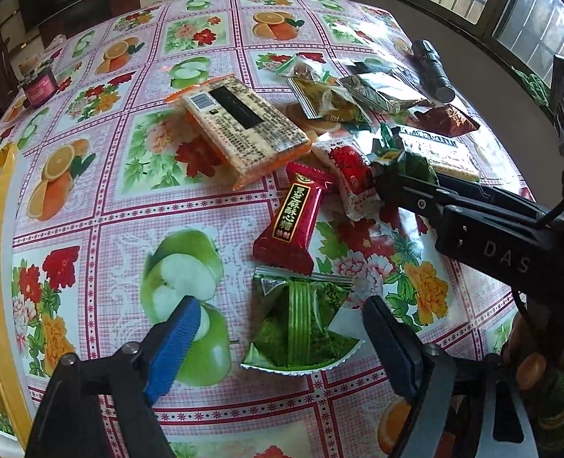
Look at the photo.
### What's the range from the camera to the point at x=341, y=74, in mm? No need to be exact.
243 millimetres

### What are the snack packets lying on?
They are lying on a tablecloth printed with fruit and flowers.

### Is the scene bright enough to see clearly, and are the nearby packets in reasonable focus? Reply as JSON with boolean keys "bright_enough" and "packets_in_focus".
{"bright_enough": true, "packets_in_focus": true}

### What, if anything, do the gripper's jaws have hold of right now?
Nothing; the jaws are open

### Work out how far the green foil packet located at x=303, y=327 is from the camera's viewpoint. Give it in mm. No need to be exact.
88 millimetres

